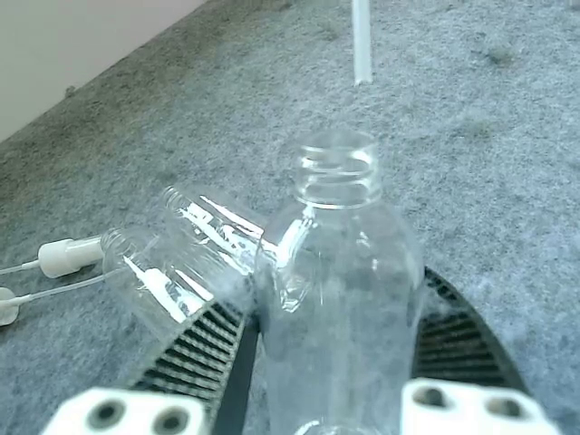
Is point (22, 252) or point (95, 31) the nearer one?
point (22, 252)

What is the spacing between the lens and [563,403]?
16.0 cm

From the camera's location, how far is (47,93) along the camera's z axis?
0.43 m

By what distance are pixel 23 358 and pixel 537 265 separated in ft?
0.92

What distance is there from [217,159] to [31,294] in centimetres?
15.3

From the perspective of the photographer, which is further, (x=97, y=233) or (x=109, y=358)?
(x=97, y=233)

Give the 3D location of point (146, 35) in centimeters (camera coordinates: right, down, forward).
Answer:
(-16.9, -21.4, 48.6)

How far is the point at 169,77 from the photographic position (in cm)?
41.4

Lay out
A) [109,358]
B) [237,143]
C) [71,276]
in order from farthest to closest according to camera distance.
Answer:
[237,143], [71,276], [109,358]

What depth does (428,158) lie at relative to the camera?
10.27 inches

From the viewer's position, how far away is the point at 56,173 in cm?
34.9

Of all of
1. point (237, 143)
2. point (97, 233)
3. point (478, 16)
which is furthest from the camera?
point (478, 16)

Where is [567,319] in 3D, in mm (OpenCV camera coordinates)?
(122, 45, 180)

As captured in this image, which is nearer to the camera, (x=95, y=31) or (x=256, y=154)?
(x=256, y=154)

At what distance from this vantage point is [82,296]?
254mm

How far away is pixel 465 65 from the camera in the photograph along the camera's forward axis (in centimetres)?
31.3

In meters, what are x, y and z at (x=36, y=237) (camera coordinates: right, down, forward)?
(-0.185, 0.016, 0.301)

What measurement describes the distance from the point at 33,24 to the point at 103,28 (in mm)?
72

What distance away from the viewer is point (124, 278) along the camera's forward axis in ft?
0.81

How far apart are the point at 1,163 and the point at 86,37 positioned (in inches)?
6.33

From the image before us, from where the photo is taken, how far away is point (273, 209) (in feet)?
0.86

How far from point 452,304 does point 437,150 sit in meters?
0.17

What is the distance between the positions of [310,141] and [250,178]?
0.170 ft
